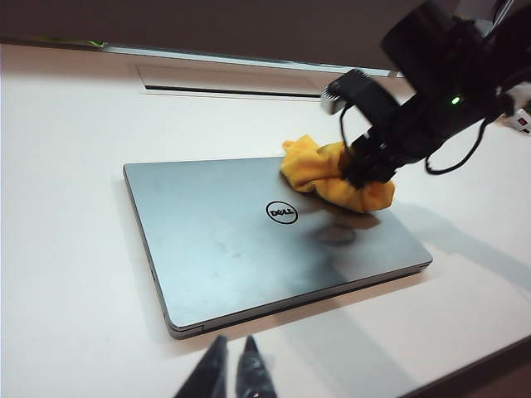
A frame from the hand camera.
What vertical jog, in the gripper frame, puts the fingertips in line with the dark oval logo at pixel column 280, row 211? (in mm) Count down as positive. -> +153
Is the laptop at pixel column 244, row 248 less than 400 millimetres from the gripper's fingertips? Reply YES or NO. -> YES
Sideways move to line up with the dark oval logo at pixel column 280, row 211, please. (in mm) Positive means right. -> +16
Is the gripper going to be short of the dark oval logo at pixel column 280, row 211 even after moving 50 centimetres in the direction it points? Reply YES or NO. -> NO
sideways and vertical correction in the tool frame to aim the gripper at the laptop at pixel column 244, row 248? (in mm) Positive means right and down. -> (-23, +155)
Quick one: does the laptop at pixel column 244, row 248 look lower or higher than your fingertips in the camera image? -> higher
